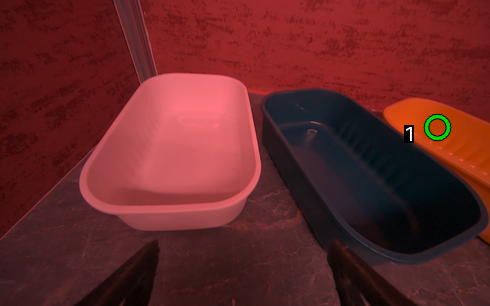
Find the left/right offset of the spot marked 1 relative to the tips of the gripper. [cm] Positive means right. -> 35.5
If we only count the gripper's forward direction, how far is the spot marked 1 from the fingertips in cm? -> 23.0
